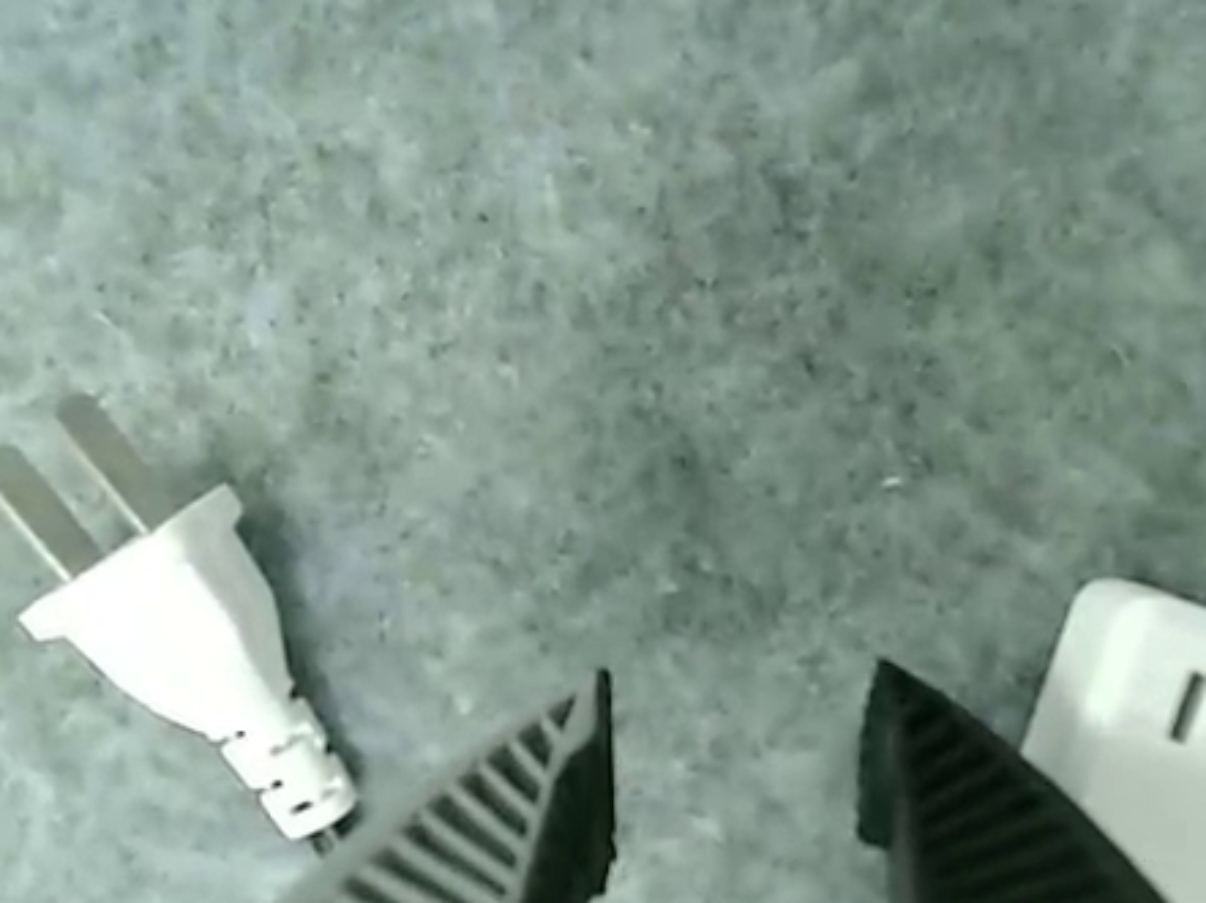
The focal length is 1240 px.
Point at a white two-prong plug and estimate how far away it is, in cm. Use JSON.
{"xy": [170, 615], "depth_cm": 11.9}
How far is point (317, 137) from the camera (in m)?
0.13
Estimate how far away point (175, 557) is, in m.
0.12
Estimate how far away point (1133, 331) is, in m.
0.12
